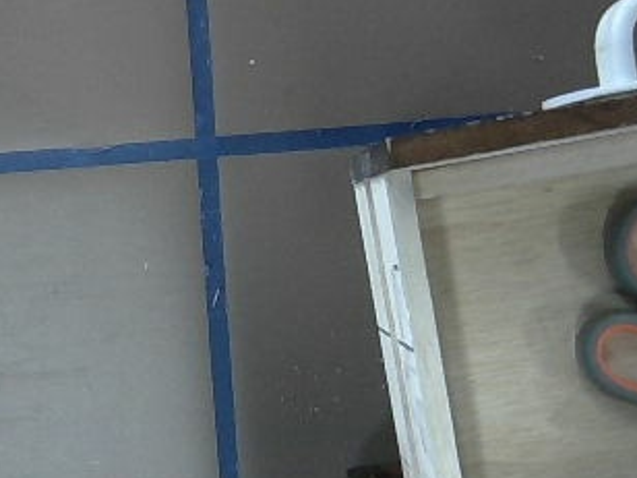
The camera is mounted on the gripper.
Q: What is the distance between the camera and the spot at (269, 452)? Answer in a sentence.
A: Its depth is about 481 mm.
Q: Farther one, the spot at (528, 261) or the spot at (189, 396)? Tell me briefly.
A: Probably the spot at (189, 396).
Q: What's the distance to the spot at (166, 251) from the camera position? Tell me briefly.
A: Maybe 465 mm.
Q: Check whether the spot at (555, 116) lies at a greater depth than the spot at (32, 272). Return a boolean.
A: false
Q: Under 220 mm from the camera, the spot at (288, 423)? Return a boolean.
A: false
